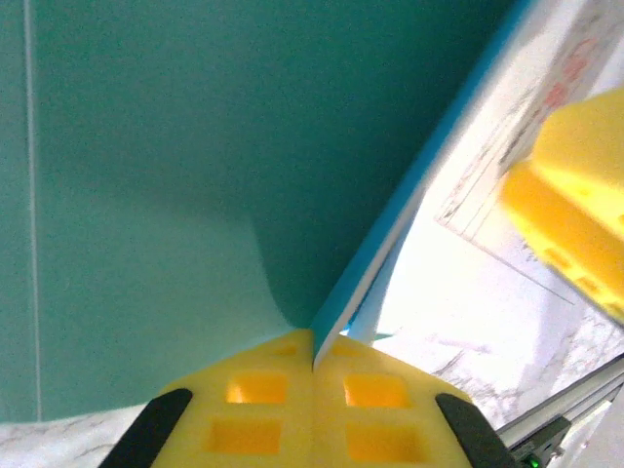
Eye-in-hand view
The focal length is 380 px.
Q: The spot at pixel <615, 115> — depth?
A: About 7.9 cm
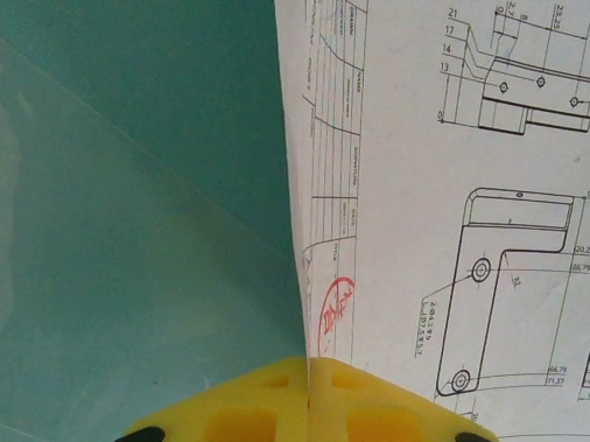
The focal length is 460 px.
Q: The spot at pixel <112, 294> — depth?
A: About 11.9 cm
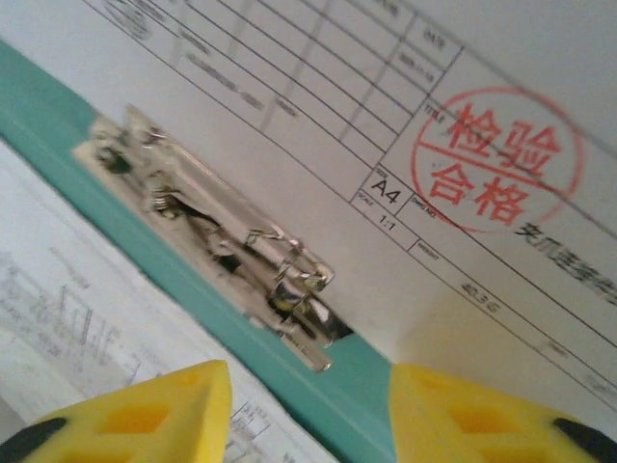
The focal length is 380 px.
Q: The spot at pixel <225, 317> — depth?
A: About 13.3 cm
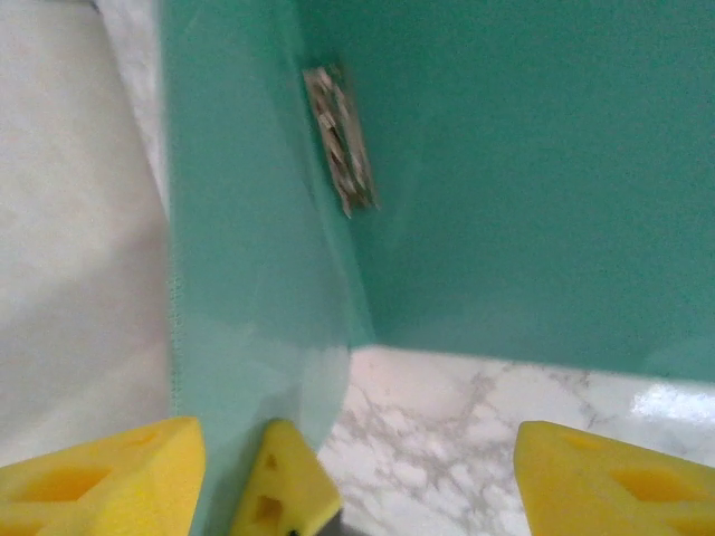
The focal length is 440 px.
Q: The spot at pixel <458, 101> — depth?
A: About 23.1 cm
